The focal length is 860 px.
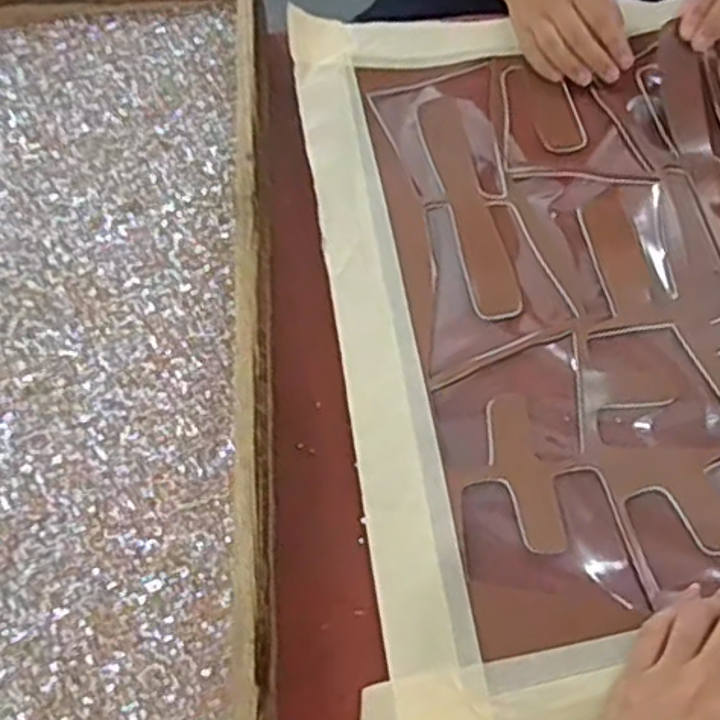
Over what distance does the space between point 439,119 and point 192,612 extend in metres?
0.420

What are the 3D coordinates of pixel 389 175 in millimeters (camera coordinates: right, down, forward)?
(28, -136, 668)

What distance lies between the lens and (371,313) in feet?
1.943

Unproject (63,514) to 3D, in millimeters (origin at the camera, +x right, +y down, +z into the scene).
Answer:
(-162, 91, 530)

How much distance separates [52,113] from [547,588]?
0.518m

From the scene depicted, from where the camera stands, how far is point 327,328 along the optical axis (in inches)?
23.17

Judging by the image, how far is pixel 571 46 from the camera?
0.684 meters

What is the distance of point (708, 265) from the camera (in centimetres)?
58.2

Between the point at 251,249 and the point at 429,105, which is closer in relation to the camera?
the point at 251,249

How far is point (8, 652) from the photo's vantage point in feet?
1.611

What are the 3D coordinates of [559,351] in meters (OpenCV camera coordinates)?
(0.135, -0.005, 0.560)

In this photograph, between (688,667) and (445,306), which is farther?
(445,306)

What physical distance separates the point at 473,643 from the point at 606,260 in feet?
0.938

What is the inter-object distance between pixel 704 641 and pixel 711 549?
79 mm

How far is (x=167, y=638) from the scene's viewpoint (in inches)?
18.80

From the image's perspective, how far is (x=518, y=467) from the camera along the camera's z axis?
0.514 m

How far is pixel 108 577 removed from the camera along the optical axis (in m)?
0.503

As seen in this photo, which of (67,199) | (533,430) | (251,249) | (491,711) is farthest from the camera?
(67,199)

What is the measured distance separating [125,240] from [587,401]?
336 mm

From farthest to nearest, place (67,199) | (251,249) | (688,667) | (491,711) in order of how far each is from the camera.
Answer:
(67,199), (251,249), (491,711), (688,667)

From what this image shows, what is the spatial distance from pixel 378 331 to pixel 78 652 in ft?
0.840

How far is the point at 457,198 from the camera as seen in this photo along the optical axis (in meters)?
0.646

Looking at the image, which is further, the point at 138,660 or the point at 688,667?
the point at 138,660
